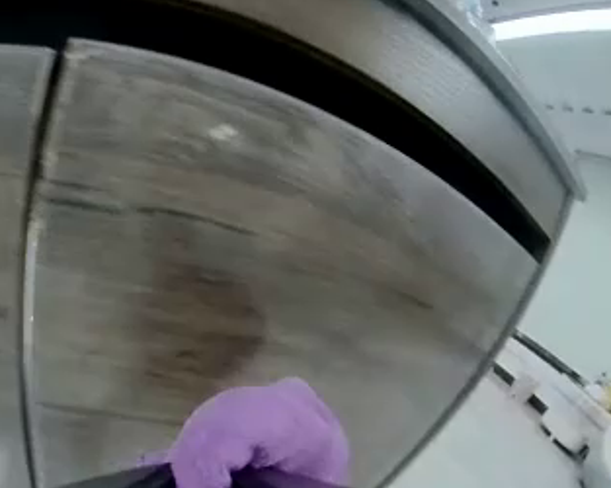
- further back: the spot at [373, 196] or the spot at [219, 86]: spot at [373, 196]
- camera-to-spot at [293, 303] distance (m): 0.17
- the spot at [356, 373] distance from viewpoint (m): 0.20
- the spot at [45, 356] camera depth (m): 0.11
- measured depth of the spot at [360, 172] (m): 0.16
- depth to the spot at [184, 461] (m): 0.07
